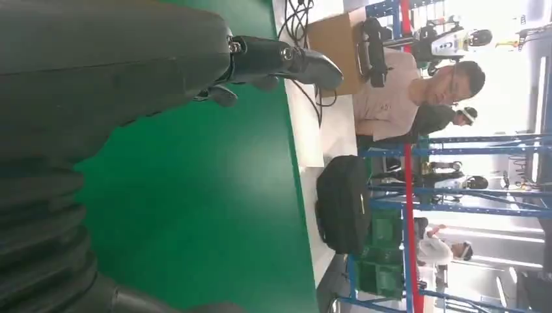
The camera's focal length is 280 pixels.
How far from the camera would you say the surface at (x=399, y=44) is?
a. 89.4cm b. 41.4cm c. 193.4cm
c. 193.4cm
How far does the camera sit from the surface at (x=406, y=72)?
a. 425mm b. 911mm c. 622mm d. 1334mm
d. 1334mm
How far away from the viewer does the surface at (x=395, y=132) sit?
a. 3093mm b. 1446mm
b. 1446mm
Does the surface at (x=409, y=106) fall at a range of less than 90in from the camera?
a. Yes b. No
a. Yes
